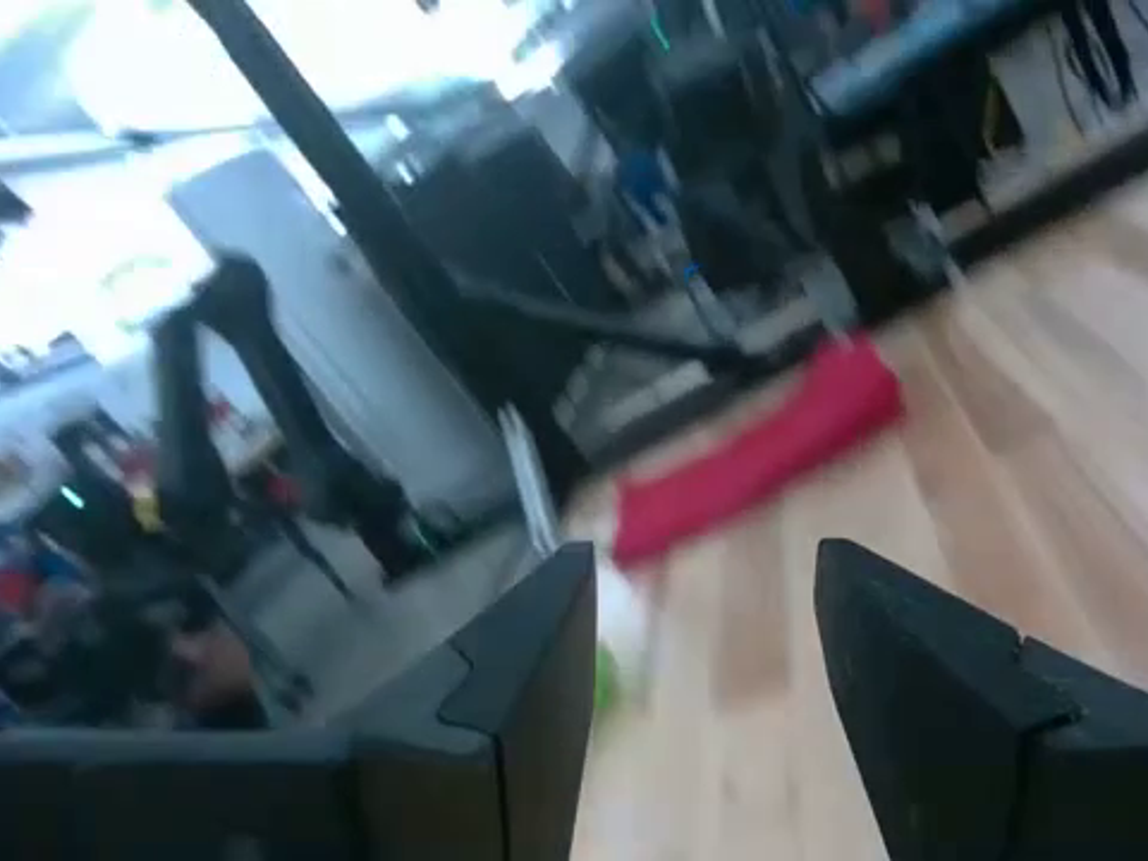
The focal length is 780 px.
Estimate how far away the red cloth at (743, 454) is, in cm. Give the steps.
Actual size ≈ 23.2 cm
Opposite edges: (618, 532), (885, 368)
Size in the image = √((885 − 618)² + (532 − 368)²) = 313 px
Distance = focal length × actual size / size in the image = 780 × 23.2 / 313 = 57.8 cm
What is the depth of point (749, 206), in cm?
38.5
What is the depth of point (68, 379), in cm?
324.3
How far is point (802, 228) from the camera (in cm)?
37.6
